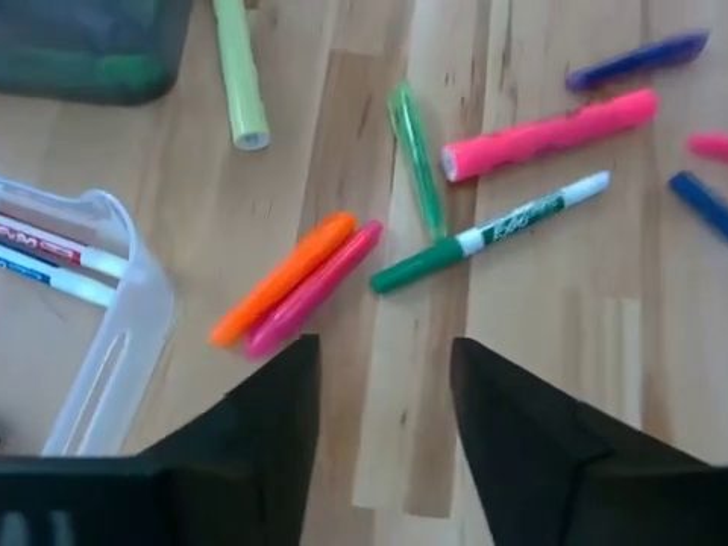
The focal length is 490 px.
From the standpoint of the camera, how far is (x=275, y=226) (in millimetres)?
245

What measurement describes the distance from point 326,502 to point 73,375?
0.13 m

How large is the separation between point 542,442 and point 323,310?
0.569 ft

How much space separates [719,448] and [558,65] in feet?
0.70

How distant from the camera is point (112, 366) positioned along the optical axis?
22.1 centimetres

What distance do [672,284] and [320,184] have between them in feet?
0.61

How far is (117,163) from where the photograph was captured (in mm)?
246

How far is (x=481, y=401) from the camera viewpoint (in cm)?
8.9

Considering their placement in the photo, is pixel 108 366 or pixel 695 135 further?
pixel 695 135

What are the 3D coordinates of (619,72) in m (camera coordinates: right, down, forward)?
(0.143, -0.113, 0.279)

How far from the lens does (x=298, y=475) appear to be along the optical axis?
78 mm

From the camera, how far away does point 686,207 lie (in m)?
0.27

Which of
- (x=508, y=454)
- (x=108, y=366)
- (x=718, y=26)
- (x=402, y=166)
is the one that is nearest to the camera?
(x=508, y=454)

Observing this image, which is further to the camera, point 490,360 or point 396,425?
point 396,425

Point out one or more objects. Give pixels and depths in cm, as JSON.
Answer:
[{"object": "pink marker", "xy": [317, 288], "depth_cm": 23.1}]

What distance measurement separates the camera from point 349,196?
0.25 m

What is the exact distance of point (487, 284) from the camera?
24.6 centimetres

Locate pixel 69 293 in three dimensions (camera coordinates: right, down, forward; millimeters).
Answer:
(-139, 10, 225)
